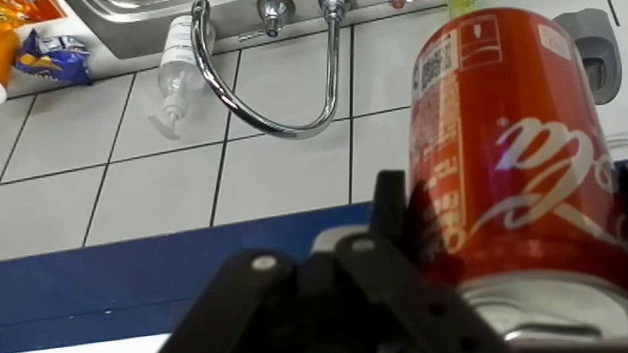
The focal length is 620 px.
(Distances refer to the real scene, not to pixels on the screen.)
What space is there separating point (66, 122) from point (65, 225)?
0.23 m

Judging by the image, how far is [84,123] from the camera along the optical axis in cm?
112.6

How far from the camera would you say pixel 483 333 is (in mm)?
89

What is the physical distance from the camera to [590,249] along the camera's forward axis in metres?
0.12

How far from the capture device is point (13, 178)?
1106 millimetres

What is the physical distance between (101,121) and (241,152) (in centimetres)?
29.7

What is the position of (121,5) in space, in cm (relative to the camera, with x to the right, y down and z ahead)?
(-31.3, -28.3, 106.4)

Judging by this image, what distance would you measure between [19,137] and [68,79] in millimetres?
134

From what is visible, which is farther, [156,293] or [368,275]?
[156,293]

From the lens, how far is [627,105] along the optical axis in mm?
753

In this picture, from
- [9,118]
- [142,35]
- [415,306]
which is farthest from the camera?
[9,118]

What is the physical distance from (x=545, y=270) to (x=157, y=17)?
3.326 ft

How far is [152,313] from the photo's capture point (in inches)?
16.50

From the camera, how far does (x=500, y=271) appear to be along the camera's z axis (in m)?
0.12

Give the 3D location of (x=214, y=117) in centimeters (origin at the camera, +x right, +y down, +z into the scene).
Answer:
(-15.7, -9.5, 102.6)

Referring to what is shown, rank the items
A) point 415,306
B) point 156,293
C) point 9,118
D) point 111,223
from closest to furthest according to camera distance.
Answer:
point 415,306 → point 156,293 → point 111,223 → point 9,118

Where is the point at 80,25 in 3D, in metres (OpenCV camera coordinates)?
(-0.382, -0.251, 1.081)

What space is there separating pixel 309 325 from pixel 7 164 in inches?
44.73

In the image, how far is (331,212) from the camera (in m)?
0.42

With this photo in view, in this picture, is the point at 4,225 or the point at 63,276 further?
the point at 4,225

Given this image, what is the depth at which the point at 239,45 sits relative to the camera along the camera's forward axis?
1090mm

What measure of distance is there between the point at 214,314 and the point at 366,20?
97.5cm
